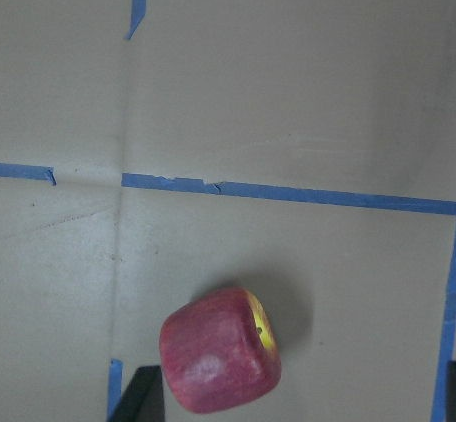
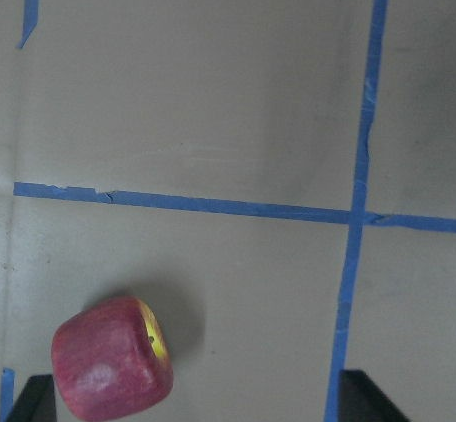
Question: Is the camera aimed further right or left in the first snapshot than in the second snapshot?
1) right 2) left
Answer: 2

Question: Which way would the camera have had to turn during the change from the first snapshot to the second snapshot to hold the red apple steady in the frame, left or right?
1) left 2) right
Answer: 1

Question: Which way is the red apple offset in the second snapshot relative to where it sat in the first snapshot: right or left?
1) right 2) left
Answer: 2

